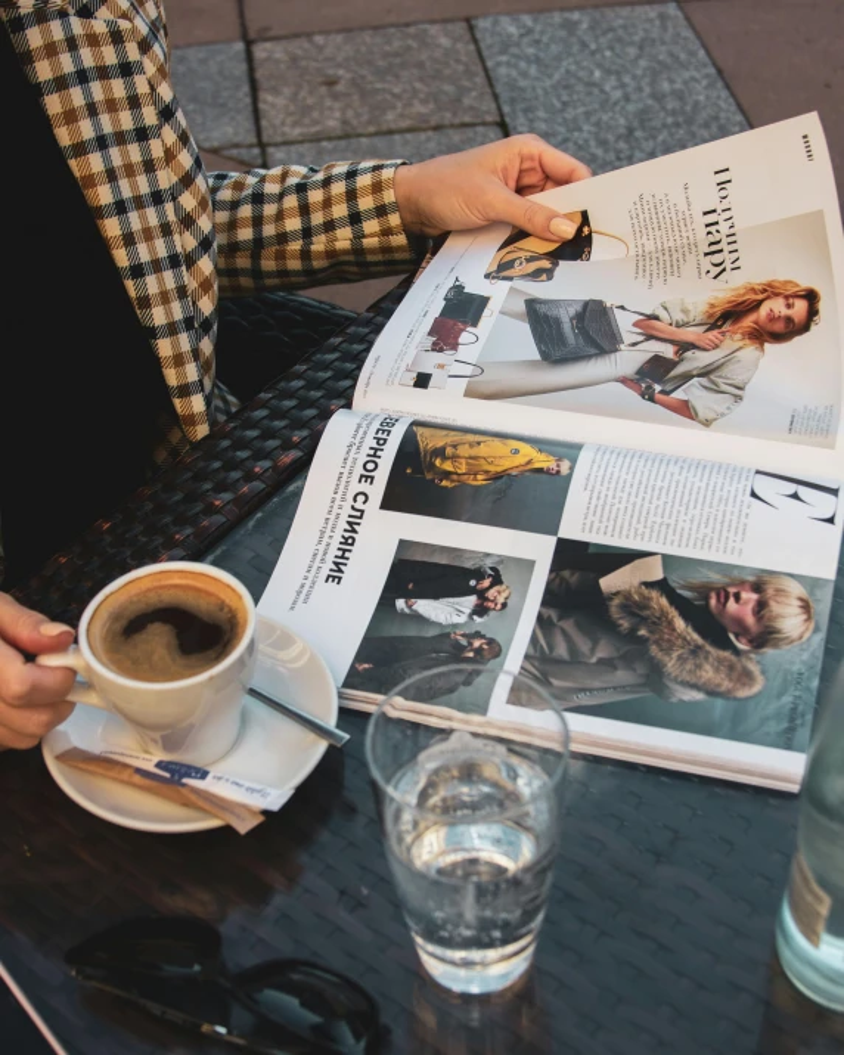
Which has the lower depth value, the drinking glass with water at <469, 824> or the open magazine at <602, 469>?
the drinking glass with water
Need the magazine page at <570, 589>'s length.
approximately 26.6 centimetres
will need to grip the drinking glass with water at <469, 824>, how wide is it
approximately 7.2 centimetres
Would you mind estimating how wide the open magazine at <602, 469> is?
approximately 37.1 centimetres
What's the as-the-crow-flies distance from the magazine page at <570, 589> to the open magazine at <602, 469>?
approximately 8.2 centimetres
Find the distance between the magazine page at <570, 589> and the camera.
approximately 84.5 centimetres
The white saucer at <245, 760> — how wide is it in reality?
approximately 13.0 centimetres
